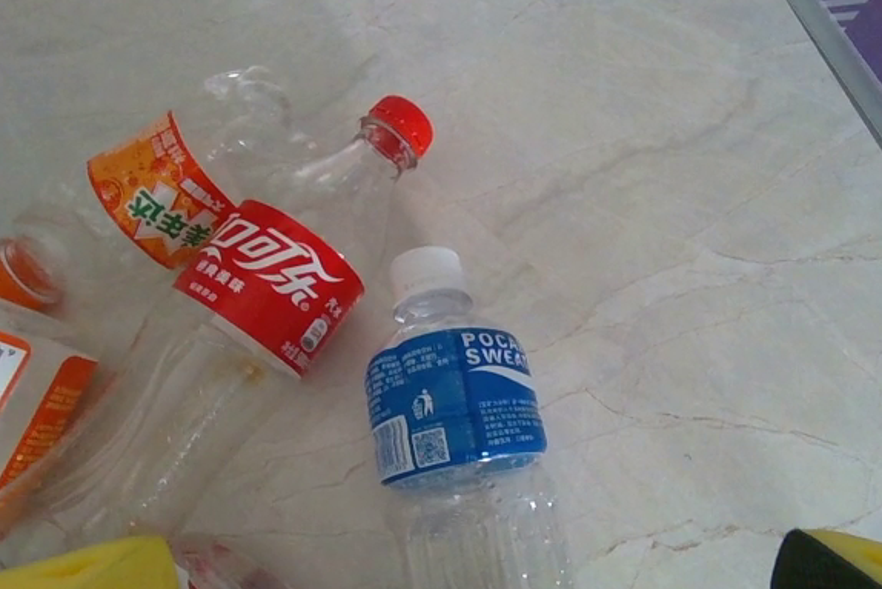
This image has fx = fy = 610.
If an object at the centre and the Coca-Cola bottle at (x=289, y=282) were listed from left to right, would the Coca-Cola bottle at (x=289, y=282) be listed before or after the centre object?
before
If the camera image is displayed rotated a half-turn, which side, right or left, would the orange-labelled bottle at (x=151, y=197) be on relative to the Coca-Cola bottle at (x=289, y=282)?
right
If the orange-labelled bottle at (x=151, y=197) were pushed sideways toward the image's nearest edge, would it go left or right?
left
